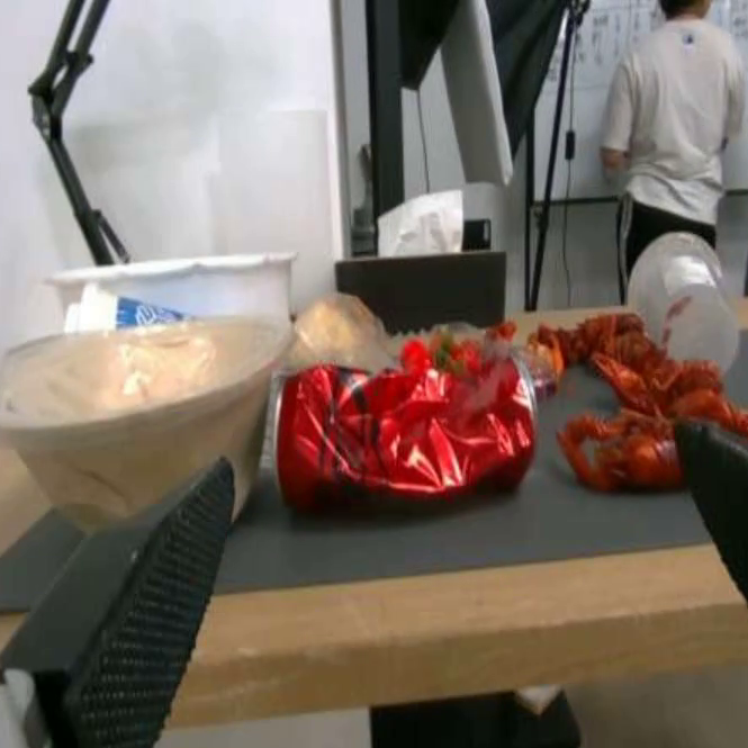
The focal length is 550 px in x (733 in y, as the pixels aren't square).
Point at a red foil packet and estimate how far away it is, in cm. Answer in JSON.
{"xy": [361, 436], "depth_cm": 27.2}
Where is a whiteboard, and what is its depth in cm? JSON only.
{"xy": [602, 52], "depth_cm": 240.3}
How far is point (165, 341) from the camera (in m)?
0.361
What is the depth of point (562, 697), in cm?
117.0
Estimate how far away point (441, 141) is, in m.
2.605
